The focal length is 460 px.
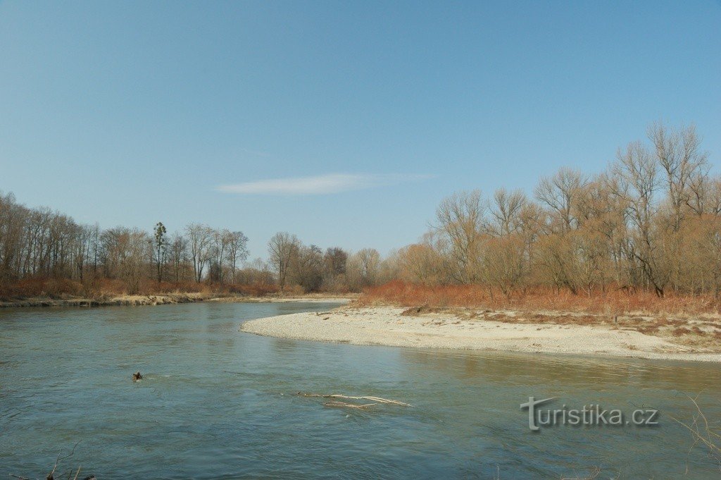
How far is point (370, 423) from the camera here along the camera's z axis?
10070 millimetres

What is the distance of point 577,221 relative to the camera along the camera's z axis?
4728 centimetres

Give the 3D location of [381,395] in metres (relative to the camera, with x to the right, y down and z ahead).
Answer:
(0.56, 4.19, 12.48)

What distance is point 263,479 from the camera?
24.0 feet

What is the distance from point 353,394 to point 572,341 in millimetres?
12713

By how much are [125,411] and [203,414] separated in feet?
6.20

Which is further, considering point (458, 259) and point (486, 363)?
point (458, 259)

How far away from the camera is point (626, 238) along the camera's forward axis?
35031mm

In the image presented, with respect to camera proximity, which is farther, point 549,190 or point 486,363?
point 549,190

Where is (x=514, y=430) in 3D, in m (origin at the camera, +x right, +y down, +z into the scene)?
(3.19, 3.94, 9.58)

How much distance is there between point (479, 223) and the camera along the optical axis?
5347cm

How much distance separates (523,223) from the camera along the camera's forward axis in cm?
5275

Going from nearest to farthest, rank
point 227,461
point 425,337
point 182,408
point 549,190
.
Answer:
point 227,461 < point 182,408 < point 425,337 < point 549,190

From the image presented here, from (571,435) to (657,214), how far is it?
1342 inches

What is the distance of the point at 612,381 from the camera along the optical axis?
44.9ft

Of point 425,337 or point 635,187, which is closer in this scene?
point 425,337

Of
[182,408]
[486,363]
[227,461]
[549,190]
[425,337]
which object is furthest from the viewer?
[549,190]

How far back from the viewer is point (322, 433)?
9.50 meters

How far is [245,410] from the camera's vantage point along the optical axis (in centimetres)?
1107

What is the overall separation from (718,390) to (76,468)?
15172 millimetres

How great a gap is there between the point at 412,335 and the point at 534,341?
6.12 metres

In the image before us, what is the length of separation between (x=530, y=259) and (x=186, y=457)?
34661 mm

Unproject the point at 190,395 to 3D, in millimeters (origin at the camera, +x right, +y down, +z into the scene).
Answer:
(-4626, 4214, 12562)
